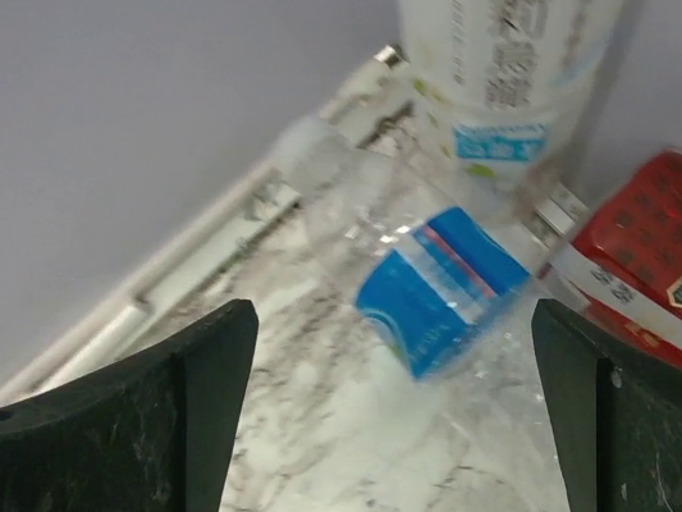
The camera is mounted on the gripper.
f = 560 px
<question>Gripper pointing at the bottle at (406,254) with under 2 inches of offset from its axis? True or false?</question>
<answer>True</answer>
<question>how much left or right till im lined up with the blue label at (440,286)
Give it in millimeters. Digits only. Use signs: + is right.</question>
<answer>+16</answer>
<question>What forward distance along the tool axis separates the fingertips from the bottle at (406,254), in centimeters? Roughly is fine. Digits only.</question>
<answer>4</answer>
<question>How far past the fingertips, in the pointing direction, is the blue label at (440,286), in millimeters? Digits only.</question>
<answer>33</answer>
